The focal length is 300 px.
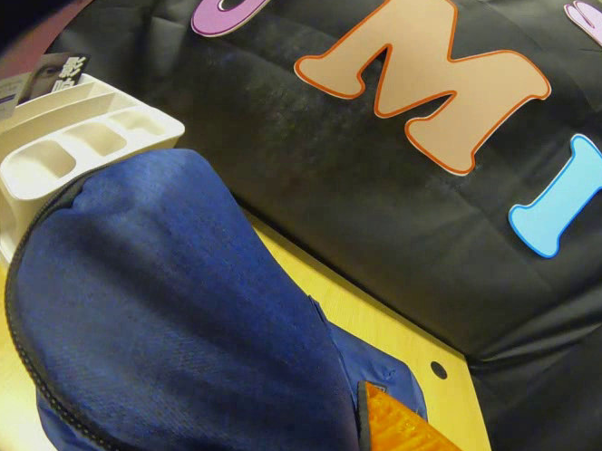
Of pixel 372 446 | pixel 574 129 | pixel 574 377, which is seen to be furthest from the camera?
pixel 574 377

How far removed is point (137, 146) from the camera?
0.252m

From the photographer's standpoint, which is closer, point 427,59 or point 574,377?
point 427,59

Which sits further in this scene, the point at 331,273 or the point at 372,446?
the point at 331,273

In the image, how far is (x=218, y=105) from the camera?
0.480 metres

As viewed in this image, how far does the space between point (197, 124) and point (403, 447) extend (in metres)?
0.585

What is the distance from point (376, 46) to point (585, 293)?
2.412 feet

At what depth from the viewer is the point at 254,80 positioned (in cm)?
44.3

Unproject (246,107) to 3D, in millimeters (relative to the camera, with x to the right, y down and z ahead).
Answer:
(-103, -235, 469)

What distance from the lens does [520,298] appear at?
475mm

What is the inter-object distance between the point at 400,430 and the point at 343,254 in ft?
1.491

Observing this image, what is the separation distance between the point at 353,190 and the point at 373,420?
0.426m

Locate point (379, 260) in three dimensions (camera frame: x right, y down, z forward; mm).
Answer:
(144, 72, 519)

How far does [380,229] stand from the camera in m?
0.496

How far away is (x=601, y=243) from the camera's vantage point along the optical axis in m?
0.382

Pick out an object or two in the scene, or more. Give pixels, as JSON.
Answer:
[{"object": "open blue schoolbag", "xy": [180, 330]}]

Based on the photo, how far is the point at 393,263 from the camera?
51.6 cm

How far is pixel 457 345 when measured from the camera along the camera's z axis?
0.555 m
